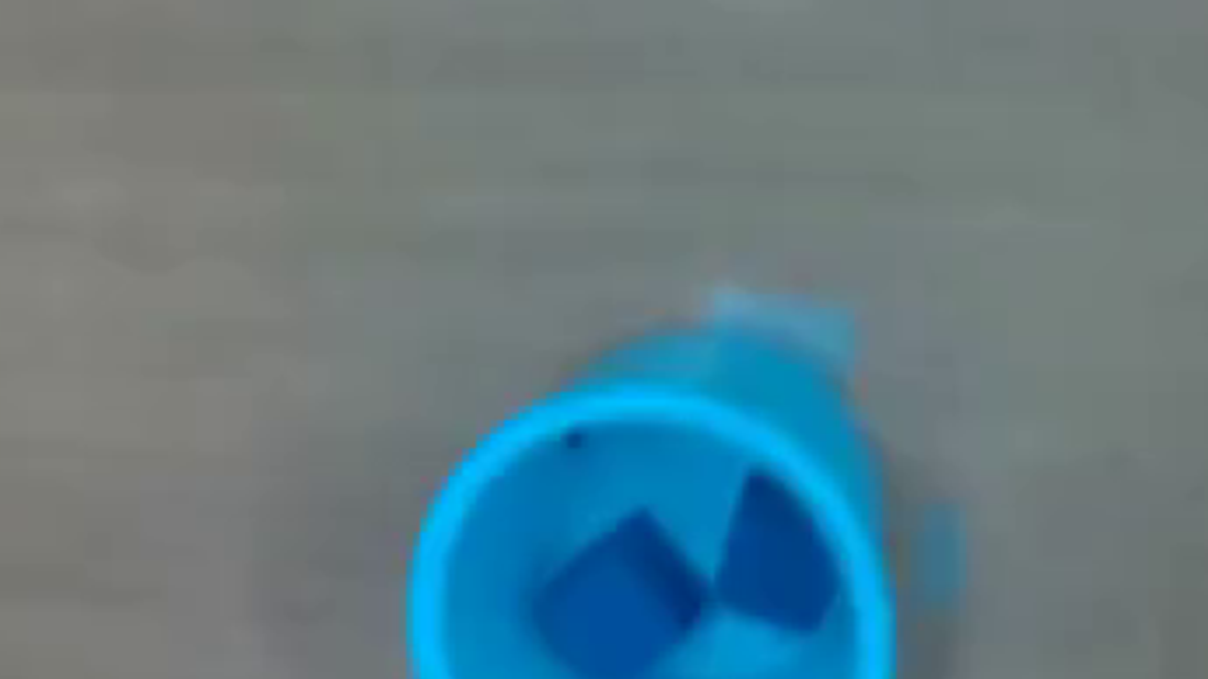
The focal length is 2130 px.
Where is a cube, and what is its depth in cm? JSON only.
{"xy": [625, 596], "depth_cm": 47.8}
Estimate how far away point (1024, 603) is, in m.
0.492
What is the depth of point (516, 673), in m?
0.467
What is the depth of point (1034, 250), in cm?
47.4
